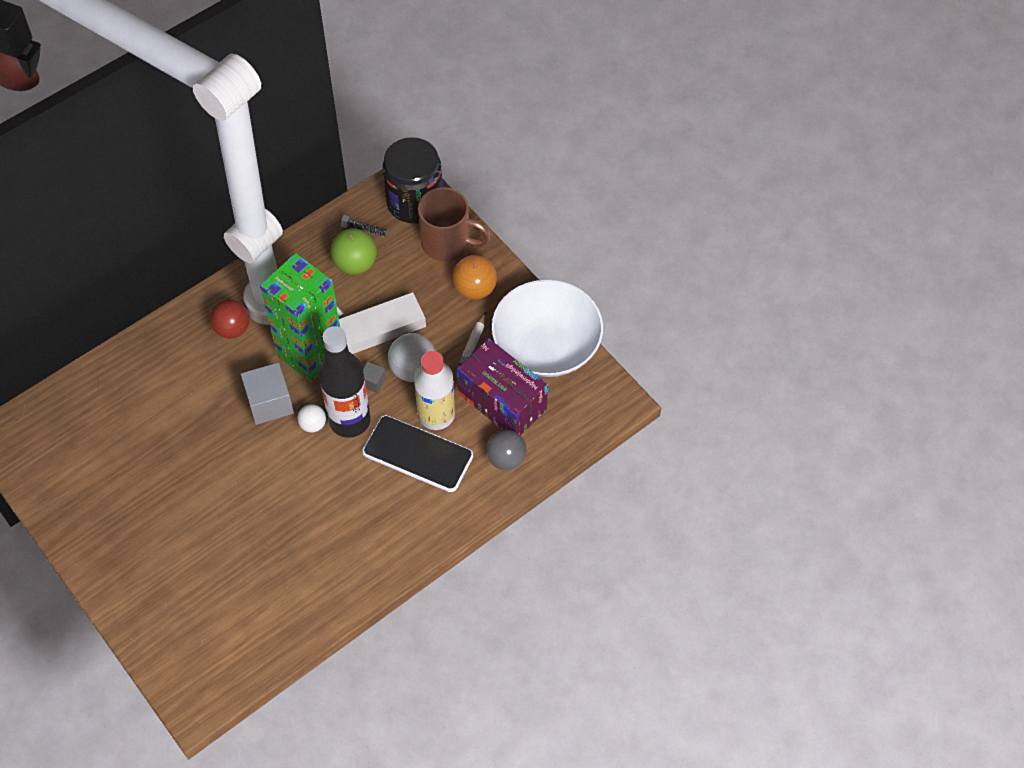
**Estimate the extra distance from the camera to the spot at (648, 150) compared with the jar at (410, 176).**
1.13 m

**Estimate the extra distance from the camera to the spot at (8, 535) compared with the ball at (506, 450).**
0.83 m

**Estimate the extra distance from the camera to the spot at (546, 566) compared with the spot at (504, 363).**
0.76 m

**Please tell me the depth of the spot at (421, 189) as seen from the camera.**
2.33 m

**Taking 1.5 m as the threshold, is the spot at (251, 239) beyond it from the camera? Answer yes or no.**
yes

**So how far away from us is the box at (300, 314) in this picture?**
2.12 m

**Tell me how far it is between the jar at (410, 176) and the box at (300, 314).**
0.32 m

**depth from camera for the spot at (55, 14)**
3.62 m

